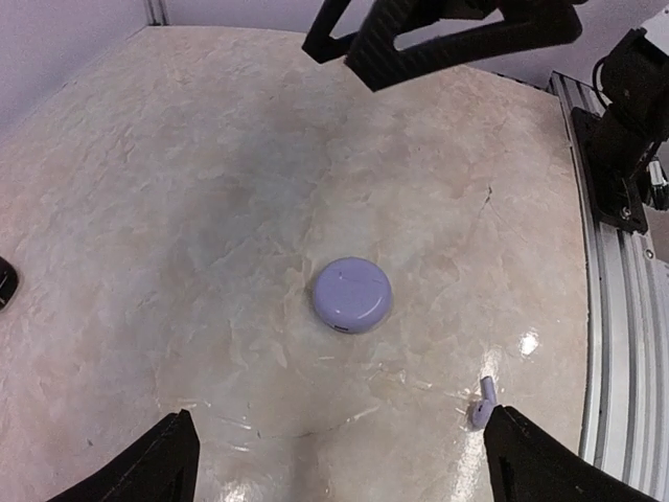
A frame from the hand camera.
| the round lavender charging case physical width | 2.0 inches. |
| distance from camera to the round lavender charging case | 8.8 inches. |
| camera-to-metal rail distance | 8.7 inches. |
| dist the metal rail at (617, 345) to the round lavender charging case at (352, 295) | 8.3 inches. |
